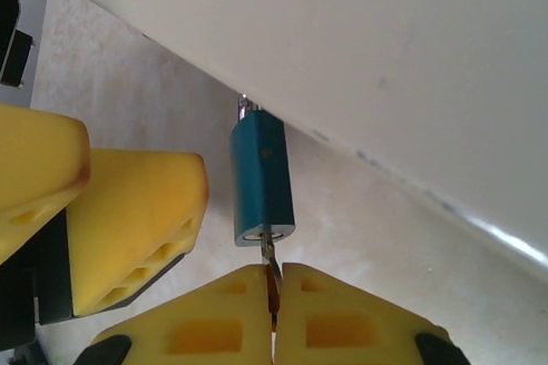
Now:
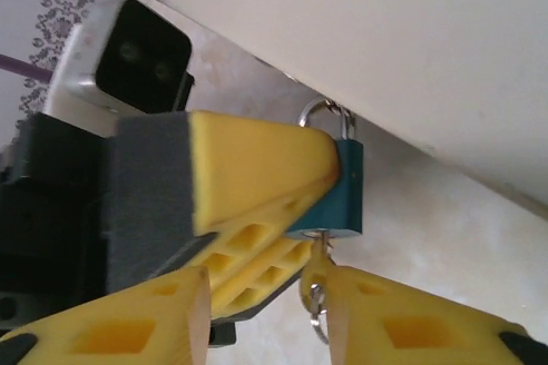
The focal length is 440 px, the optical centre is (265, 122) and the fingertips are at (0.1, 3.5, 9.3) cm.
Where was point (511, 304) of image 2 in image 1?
[417, 267]
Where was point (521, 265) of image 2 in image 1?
[429, 226]
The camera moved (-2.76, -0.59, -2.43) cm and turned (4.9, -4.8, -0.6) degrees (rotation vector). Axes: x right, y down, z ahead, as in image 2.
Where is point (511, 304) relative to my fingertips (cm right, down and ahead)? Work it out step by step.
Same point in image 1: (417, 267)
Lens distortion: small
With the camera's turn undone = (417, 267) rotated by (-4.9, 4.8, 0.6) degrees = (464, 318)
Disparity in x = 464 - 511 = -47 px
Pixels from centre = 464 - 265 = 199 px
Depth = (focal length * move right - pixels from centre * move ahead) / disparity = (440 * (-2.76) - 199 * (-2.43)) / (-47) = (-1214.4 - (-483.57)) / (-47) = -730.83 / (-47) = 15.5 cm
Right of the camera: about 8.9 cm
Down from the camera: about 6.5 cm
Offset = (right, down, depth) - fingertips = (8.9, 6.5, 15.5) - (0.1, 3.5, 9.3) = (8.8, 3.0, 6.2) cm
If I closed now, would that point be between the fingertips? no
